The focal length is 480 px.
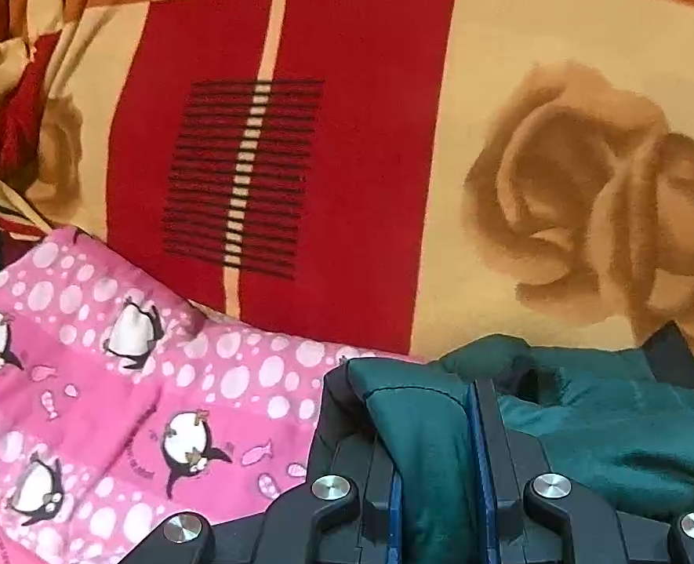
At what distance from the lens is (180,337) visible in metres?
0.330

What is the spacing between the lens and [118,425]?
28.4 centimetres

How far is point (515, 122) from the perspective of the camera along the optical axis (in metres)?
0.264

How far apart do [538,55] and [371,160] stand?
0.124m

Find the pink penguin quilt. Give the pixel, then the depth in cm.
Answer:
(73, 435), 27.7 cm

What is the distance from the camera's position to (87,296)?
33.0 centimetres

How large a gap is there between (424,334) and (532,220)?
101 millimetres

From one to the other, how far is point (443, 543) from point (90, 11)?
0.475 meters

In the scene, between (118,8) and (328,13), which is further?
(118,8)

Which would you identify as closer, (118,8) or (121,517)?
(121,517)

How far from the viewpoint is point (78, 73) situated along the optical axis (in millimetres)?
366

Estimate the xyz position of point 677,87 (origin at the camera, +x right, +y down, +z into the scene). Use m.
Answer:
(0.191, -0.119, 0.221)

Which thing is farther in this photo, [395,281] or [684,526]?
[395,281]

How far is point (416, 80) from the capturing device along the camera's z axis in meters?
0.284

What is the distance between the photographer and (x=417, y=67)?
0.925ft

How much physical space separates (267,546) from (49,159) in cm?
45.0

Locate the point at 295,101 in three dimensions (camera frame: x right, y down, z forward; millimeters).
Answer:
(-39, -124, 318)

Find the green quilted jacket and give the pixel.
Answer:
(677,442)

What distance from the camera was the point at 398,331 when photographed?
31.5cm
